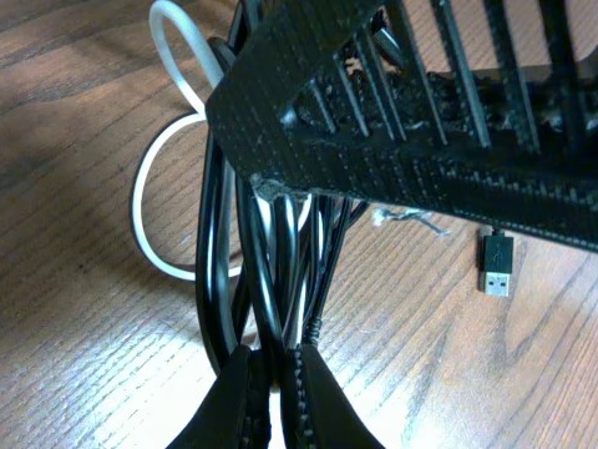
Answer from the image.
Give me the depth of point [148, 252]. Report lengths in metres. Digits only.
0.151
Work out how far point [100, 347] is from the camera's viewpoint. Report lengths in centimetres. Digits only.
14.1
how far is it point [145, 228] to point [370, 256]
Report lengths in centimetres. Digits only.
10.7
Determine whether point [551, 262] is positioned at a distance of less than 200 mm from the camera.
no
